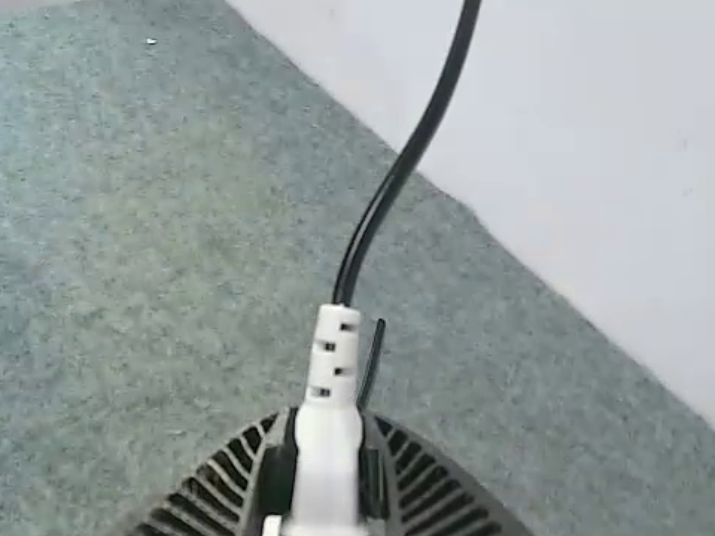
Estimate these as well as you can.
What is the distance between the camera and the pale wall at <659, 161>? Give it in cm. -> Maybe 42.6 cm.
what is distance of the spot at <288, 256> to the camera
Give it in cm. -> Its depth is about 47.9 cm.
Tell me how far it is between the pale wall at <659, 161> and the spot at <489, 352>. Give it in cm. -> About 16.4 cm apart.
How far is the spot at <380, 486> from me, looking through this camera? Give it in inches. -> About 4.4 in from the camera.
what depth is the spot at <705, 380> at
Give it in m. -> The spot at <705, 380> sits about 0.454 m away.
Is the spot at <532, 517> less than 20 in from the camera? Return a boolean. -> True
